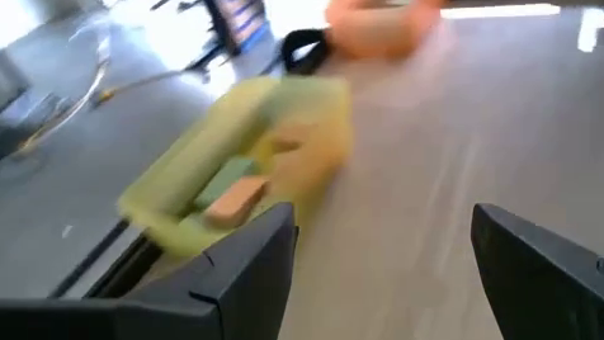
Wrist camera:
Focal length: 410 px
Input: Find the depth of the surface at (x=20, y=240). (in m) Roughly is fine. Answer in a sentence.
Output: The surface at (x=20, y=240) has a depth from the camera of 1.9 m.
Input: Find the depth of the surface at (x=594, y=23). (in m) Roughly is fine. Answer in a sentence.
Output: The surface at (x=594, y=23) has a depth from the camera of 0.4 m.
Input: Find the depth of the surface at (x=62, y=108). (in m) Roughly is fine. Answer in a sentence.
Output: The surface at (x=62, y=108) has a depth from the camera of 2.9 m.
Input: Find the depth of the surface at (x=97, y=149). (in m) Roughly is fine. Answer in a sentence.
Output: The surface at (x=97, y=149) has a depth from the camera of 2.4 m.
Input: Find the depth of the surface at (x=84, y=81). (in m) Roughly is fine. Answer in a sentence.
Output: The surface at (x=84, y=81) has a depth from the camera of 3.1 m.
